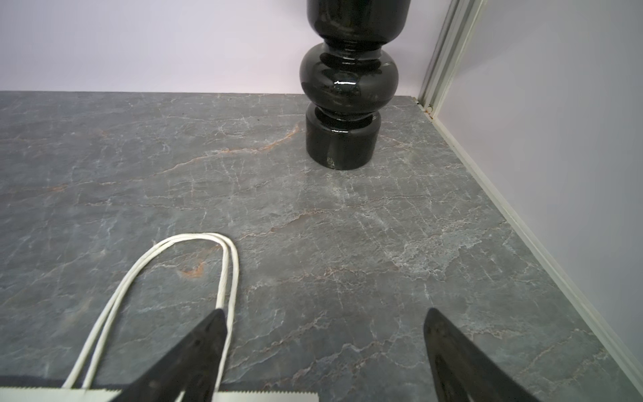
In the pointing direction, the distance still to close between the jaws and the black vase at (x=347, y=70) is 16.5 cm.
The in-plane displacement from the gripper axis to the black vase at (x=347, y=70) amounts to 1.9 cm to the right and 9.1 cm up.
